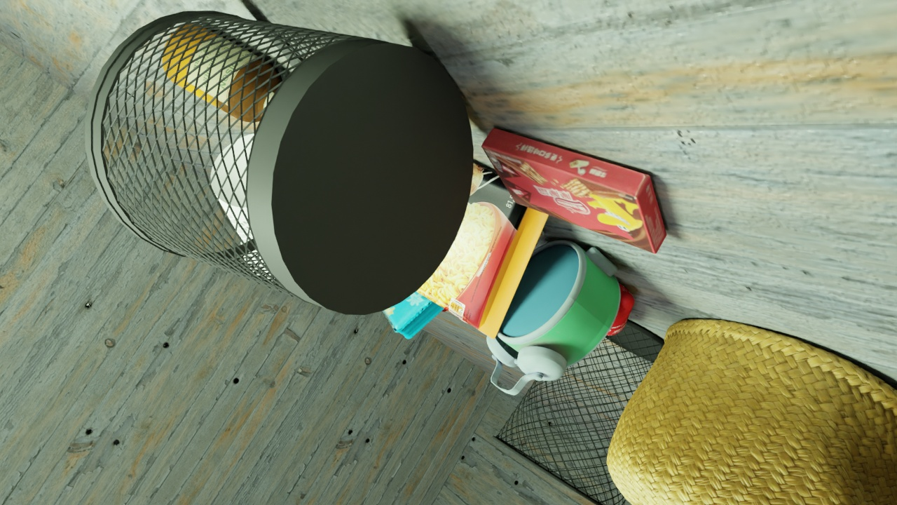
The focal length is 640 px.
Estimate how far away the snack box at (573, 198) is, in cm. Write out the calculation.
Edges: (484, 151), (662, 216)
Real size ≈ 14.6 cm
Size in pixels = sqrt((662 - 484)^2 + (216 - 151)^2) = 189 px
Distance = focal length * real size / size in pixels = 640 * 14.6 / 189 = 49.4 cm
